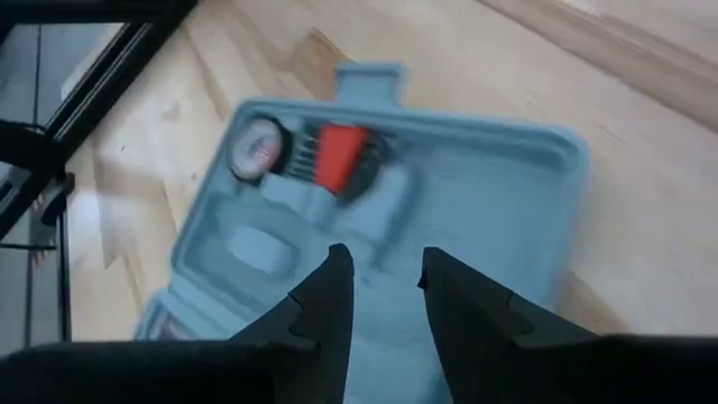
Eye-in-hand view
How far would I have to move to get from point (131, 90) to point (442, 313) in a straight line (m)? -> about 0.440m
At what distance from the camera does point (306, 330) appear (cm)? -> about 6.0cm
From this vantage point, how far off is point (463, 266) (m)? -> about 0.091m
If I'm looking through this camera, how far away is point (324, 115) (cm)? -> about 19.3cm
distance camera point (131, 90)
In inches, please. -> about 15.8in
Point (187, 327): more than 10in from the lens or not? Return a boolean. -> false
